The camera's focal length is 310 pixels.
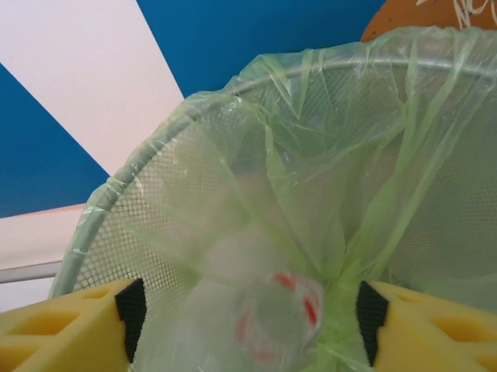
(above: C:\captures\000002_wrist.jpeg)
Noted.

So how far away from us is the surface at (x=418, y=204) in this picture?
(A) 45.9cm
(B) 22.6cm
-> (B) 22.6cm
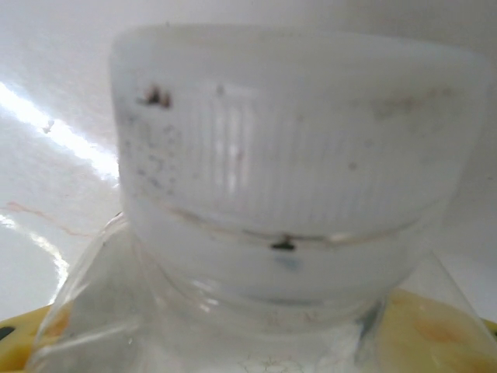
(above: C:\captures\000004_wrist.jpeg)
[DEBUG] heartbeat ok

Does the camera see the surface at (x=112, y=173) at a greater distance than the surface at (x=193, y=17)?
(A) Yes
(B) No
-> (A) Yes
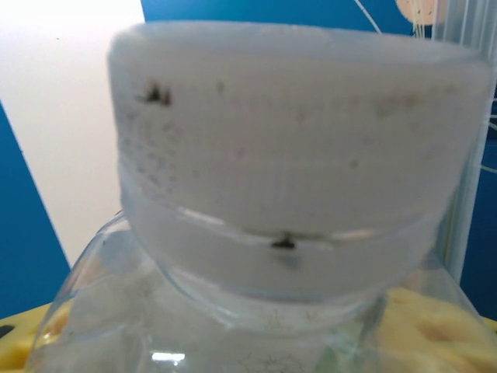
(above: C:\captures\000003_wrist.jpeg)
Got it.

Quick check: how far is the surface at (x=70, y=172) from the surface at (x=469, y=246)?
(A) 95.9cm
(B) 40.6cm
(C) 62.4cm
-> (B) 40.6cm
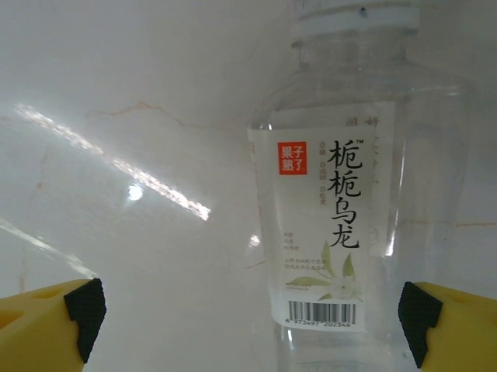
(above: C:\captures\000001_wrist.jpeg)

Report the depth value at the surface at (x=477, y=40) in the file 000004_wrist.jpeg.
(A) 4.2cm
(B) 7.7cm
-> (B) 7.7cm
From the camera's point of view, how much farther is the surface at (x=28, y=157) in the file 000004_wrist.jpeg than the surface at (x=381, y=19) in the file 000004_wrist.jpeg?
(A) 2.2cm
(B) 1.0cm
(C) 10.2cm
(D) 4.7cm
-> (A) 2.2cm
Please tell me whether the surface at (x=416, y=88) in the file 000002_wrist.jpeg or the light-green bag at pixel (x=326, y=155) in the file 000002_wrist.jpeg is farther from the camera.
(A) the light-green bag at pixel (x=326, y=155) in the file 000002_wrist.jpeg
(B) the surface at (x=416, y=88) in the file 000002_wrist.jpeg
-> (A) the light-green bag at pixel (x=326, y=155) in the file 000002_wrist.jpeg
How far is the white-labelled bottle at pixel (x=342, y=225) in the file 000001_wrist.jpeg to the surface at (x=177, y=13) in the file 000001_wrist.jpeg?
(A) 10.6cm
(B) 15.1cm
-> (A) 10.6cm
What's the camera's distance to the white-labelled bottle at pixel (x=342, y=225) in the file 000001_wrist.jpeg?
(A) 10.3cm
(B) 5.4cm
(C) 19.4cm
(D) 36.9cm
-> (A) 10.3cm
